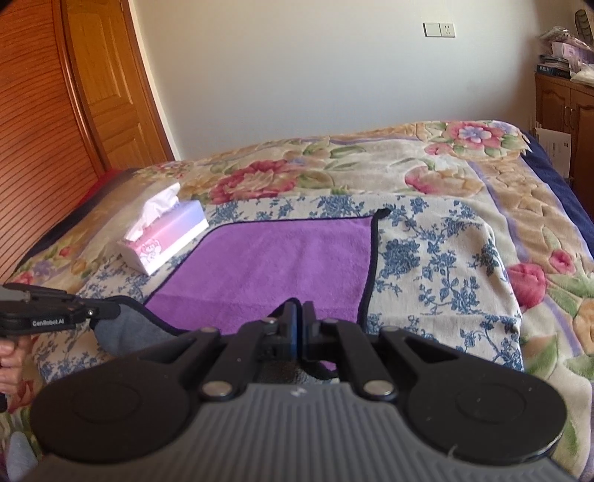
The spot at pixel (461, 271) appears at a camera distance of 0.272 meters.
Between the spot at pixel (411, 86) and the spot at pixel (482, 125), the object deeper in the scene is the spot at pixel (411, 86).
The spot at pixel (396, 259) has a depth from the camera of 0.316 meters.
